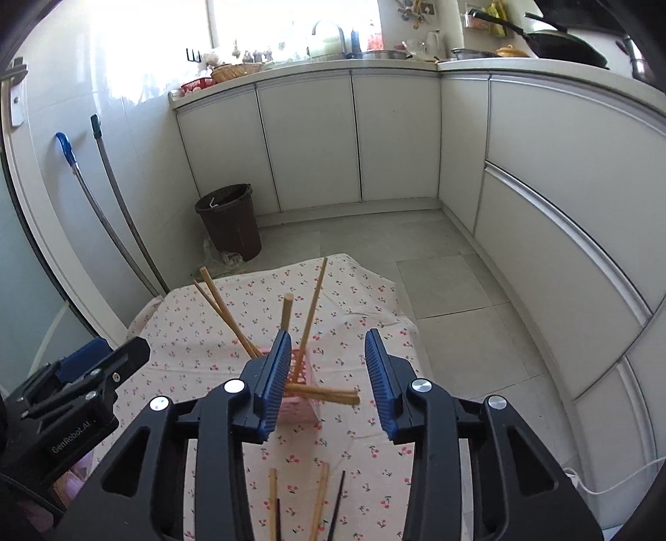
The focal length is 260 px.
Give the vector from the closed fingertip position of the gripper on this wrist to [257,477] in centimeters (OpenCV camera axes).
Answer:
(-9.8, 23.9, 13.0)

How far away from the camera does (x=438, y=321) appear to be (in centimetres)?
73.8

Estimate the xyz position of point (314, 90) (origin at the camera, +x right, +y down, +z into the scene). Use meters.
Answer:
(-0.059, -0.761, 0.859)

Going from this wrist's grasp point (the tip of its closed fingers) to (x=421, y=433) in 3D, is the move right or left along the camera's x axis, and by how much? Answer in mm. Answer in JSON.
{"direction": "right", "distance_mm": 28}

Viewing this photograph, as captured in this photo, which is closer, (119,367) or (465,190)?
(119,367)

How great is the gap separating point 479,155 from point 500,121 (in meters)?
0.188

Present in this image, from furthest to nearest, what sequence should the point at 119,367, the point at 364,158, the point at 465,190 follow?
the point at 364,158
the point at 465,190
the point at 119,367

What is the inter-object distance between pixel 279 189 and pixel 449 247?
2.681ft

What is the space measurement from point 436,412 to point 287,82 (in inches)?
45.19

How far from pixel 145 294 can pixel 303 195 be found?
2.706 feet

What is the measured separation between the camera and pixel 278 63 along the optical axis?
1.149 metres

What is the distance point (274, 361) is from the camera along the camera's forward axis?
99 mm

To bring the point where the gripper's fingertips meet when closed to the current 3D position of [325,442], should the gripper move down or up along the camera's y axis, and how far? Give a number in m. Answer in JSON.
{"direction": "down", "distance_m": 0.193}

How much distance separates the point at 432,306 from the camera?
0.790 m

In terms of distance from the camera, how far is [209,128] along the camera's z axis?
925 millimetres

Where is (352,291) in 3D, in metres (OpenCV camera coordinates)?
(0.047, 0.032, 0.503)

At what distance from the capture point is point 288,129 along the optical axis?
38.08 inches

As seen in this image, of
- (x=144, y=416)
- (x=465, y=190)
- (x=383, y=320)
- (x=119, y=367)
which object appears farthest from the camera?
(x=465, y=190)

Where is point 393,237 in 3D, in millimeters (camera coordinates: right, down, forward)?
(290, -167, 1121)

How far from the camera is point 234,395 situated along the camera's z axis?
0.073m

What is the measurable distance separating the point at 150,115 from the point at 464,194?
1.317 meters

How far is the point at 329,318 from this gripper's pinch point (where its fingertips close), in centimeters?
33.4

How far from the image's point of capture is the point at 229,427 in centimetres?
6.2

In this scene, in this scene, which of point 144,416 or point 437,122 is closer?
point 144,416

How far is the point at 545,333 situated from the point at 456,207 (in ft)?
2.273

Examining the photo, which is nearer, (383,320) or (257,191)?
(383,320)

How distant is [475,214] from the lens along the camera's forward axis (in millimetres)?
853
